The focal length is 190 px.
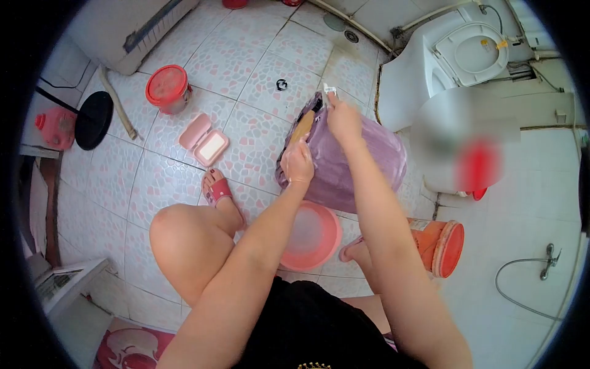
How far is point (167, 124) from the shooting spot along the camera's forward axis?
21.01 inches

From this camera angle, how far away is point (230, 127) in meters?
0.640

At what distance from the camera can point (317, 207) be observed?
0.729 metres

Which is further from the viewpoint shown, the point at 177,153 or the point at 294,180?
the point at 177,153

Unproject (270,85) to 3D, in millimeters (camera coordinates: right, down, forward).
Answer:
(-140, -427, 687)

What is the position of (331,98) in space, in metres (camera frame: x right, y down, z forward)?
(0.063, -0.214, 0.406)

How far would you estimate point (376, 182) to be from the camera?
29.5cm

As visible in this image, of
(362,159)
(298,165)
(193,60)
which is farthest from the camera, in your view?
(193,60)

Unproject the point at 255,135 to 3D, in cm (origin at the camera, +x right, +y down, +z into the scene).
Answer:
(-18.5, -20.5, 68.4)

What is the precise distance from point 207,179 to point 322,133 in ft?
1.385

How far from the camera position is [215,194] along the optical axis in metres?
0.585

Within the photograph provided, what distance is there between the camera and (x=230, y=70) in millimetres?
612

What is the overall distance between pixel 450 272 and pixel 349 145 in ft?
3.223

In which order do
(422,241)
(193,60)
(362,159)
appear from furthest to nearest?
(422,241)
(193,60)
(362,159)

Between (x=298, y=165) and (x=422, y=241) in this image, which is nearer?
(x=298, y=165)

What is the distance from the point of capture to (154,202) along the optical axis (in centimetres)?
52.7

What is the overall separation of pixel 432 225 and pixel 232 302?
999 mm

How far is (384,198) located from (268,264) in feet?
0.701

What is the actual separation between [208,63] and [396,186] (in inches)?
33.16

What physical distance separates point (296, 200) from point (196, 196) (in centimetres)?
41.7

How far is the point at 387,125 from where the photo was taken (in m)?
0.943

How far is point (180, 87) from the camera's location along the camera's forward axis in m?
0.447
